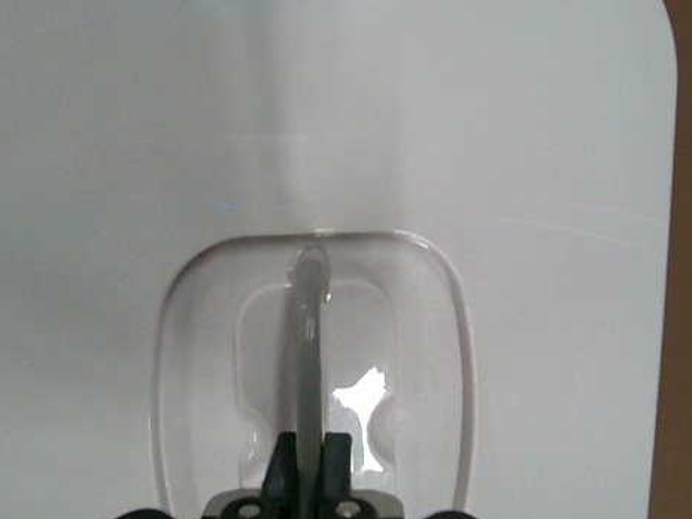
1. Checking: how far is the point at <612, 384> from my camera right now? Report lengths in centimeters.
19.7
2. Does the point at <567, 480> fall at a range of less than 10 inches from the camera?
yes
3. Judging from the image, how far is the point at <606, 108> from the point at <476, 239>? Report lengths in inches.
2.2
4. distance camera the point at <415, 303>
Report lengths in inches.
7.3
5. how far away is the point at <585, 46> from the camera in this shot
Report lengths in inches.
6.9
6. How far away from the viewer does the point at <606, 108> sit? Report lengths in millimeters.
178
